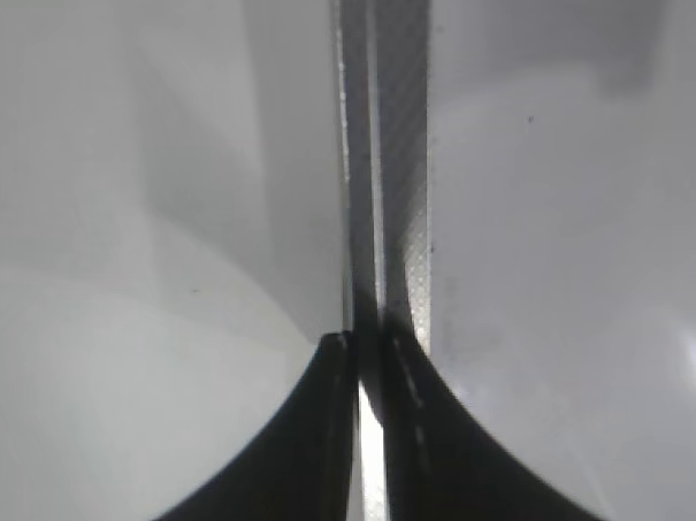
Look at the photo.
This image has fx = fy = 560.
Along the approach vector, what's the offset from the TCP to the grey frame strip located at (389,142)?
The approach depth from the fingertips to the grey frame strip located at (389,142) is about 0.8 centimeters.

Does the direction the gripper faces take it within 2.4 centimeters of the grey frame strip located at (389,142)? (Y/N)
N

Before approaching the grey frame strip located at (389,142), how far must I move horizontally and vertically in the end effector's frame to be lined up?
To line the gripper up with the grey frame strip located at (389,142) in its own frame, it should move 0.3 centimeters to the right and 5.2 centimeters up.

